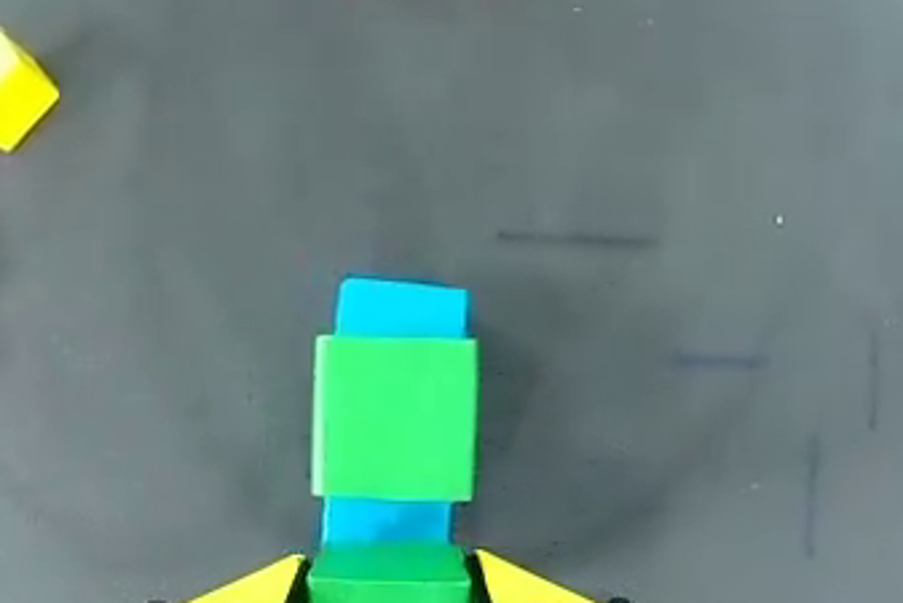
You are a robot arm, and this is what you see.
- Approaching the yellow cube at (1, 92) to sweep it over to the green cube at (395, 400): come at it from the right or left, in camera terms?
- Left
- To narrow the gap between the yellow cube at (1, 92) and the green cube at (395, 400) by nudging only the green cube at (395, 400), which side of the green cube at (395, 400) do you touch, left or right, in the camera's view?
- Right
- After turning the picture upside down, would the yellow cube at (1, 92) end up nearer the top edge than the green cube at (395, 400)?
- No
